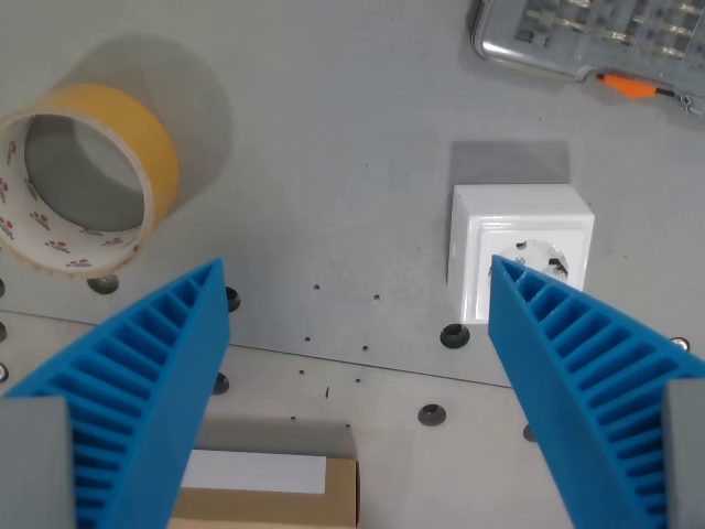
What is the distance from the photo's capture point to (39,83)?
33.9cm

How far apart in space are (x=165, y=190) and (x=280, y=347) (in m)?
0.125

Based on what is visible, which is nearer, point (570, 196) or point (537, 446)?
point (570, 196)

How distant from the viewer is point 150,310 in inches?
4.81

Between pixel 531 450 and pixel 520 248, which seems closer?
pixel 520 248

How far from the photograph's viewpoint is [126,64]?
1.100ft

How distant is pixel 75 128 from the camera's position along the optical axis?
13.78 inches

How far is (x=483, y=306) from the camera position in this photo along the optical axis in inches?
13.39

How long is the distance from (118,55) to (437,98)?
0.529 ft

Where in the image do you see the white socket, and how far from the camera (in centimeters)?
(518, 246), 34.7 centimeters

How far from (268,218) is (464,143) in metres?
0.115

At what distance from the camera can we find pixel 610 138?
0.353 metres

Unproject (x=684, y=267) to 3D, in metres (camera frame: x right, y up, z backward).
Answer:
(0.189, 0.003, -0.387)

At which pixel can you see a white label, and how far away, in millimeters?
(270,478), 422 millimeters

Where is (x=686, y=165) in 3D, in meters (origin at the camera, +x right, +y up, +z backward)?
(0.177, 0.057, -0.360)

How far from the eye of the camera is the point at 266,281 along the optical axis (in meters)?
0.390

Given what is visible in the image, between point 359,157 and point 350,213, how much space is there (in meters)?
0.033

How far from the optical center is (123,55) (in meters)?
0.333

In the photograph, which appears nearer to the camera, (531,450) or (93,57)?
(93,57)
